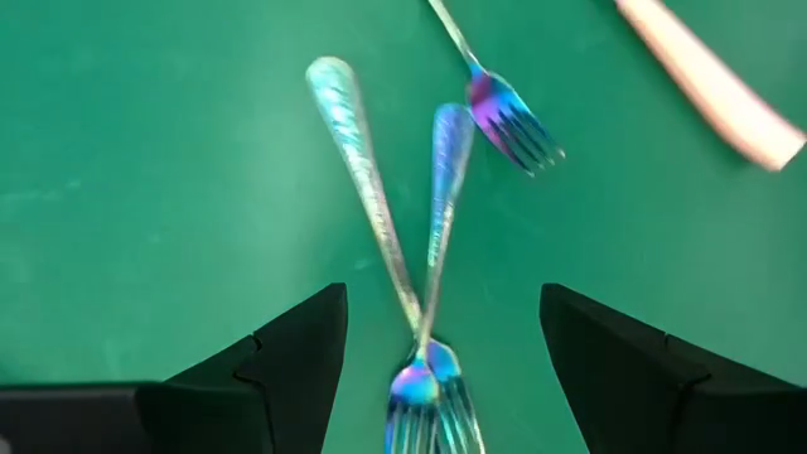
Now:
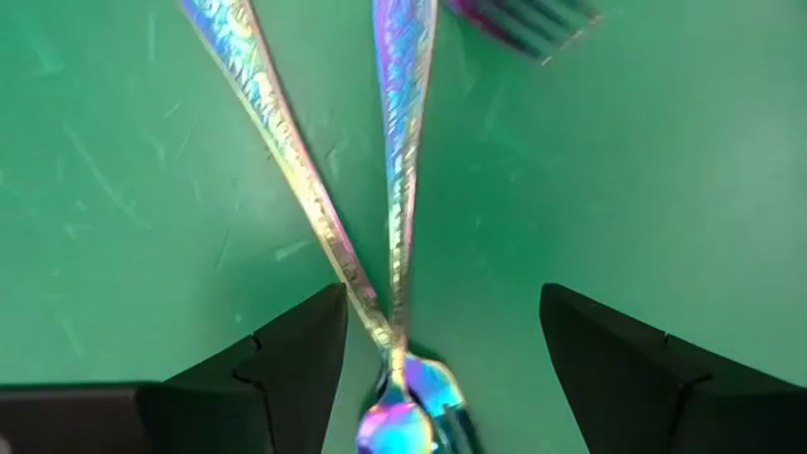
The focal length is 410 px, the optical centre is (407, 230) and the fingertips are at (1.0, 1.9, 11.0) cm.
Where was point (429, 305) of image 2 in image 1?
[448, 307]
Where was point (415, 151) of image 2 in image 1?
[450, 211]
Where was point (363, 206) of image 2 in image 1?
[411, 239]
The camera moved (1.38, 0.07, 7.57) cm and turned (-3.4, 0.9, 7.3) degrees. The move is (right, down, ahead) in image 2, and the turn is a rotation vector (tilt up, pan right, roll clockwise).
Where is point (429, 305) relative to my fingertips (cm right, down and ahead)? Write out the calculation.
In image 1: (448, 307)
Lens distortion: small
Without the rotation = (448, 307) rotated by (3.4, -0.9, -7.3) degrees = (449, 277)
Parallax in y = 277 − 305 = -28 px
Pixels from centre = 277 − 230 = 47 px
Depth = (focal length × move down − pixels from centre × move ahead) / parallax = (410 × 0.07 − 47 × 7.57) / (-28) = (28.7 − 355.79) / (-28) = -327.09 / (-28) = 11.7 cm
Right of the camera = (x − centre x) × depth / focal length = (429 − 407) × 11.7 / 410 = 0.6 cm
Down from the camera = (y − centre y) × depth / focal length = (305 − 230) × 11.7 / 410 = 2.1 cm
Offset = (right, down, depth) − fingertips = (0.6, 2.1, 11.7) − (1.0, 1.9, 11.0) = (-0.4, 0.2, 0.7) cm
If I closed now, would that point be between the fingertips? maybe
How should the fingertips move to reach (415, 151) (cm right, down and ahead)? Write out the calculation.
In image 1: (450, 211)
Lens distortion: small
Without the rotation = (450, 211) rotated by (3.4, -0.9, -7.3) degrees = (439, 182)
Parallax in y = 182 − 151 = 31 px
Pixels from centre = 182 − 230 = -48 px
Depth = (focal length × move down − pixels from centre × move ahead) / parallax = (410 × 0.07 − (-48) × 7.57) / 31 = (28.7 − (-363.36)) / 31 = 392.06 / 31 = 12.6 cm
Right of the camera = (x − centre x) × depth / focal length = (415 − 407) × 12.6 / 410 = 0.2 cm
Down from the camera = (y − centre y) × depth / focal length = (151 − 230) × 12.6 / 410 = -2.4 cm
Offset = (right, down, depth) − fingertips = (0.2, -2.4, 12.6) − (1.0, 1.9, 11.0) = (-0.8, -4.3, 1.6) cm
If I closed now, would that point be between the fingertips? no
